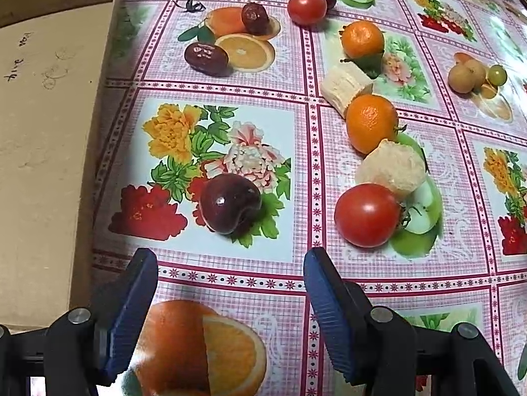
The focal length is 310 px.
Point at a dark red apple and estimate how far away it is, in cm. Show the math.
Pixel: (230, 203)
Endpoints: (219, 234), (238, 175)
Span in pixels = sqrt((238 - 219)**2 + (234 - 175)**2) = 62 px
True span ~ 2.9 cm
Depth = focal length * true span / span in pixels = 310 * 2.9 / 62 = 14.5 cm
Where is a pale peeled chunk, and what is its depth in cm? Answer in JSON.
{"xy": [392, 168], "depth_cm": 14.0}
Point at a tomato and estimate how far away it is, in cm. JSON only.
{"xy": [367, 214], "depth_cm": 13.2}
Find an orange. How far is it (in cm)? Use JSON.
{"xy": [372, 123], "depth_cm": 15.7}
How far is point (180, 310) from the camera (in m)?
0.134
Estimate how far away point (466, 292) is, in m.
0.132
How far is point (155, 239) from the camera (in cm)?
15.2
